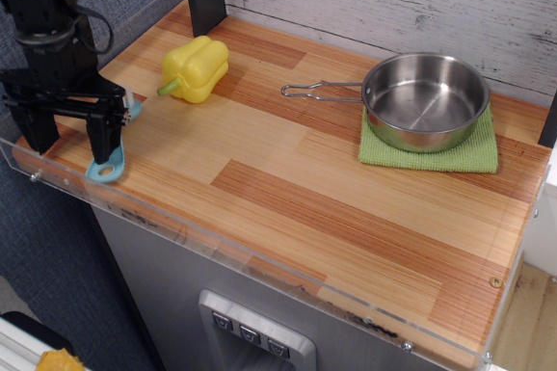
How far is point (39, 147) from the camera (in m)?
0.469
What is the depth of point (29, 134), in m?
0.459
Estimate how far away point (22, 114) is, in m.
0.445
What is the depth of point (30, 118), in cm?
45.1
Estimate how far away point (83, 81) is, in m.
0.437
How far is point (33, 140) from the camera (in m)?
0.462
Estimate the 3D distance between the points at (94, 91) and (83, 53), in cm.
3.2
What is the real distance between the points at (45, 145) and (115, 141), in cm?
5.8
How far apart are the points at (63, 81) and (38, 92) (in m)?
0.049
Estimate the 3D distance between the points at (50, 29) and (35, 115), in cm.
9.0
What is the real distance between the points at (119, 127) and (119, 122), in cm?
2.5
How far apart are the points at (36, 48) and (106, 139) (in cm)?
8.4
